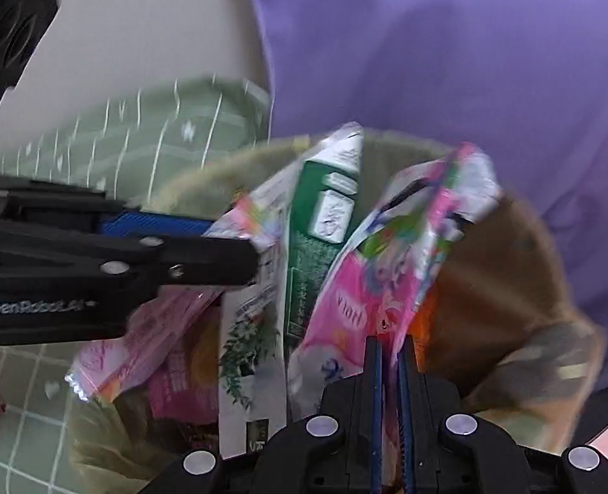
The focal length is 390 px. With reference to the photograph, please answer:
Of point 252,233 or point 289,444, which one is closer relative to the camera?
point 289,444

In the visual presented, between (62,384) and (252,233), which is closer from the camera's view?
(252,233)

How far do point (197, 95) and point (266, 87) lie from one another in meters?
0.072

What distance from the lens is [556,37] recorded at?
186 millimetres

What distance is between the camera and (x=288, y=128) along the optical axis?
0.923 feet

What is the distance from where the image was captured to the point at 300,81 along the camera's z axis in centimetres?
26.8

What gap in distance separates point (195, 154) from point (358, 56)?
18.0cm

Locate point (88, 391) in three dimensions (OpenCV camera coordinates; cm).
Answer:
(-9.9, 6.2, 14.8)

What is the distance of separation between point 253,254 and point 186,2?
314mm

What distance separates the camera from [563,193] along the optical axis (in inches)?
9.24

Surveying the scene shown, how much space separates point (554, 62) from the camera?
193mm

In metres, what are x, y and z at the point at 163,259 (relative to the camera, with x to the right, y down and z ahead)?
(-0.043, 0.004, 0.115)

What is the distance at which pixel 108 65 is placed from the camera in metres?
0.371

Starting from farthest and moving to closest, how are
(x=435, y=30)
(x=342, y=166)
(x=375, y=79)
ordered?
(x=375, y=79), (x=435, y=30), (x=342, y=166)

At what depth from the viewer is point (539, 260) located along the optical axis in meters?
0.120

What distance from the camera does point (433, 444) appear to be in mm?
71

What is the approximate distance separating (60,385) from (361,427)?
281mm
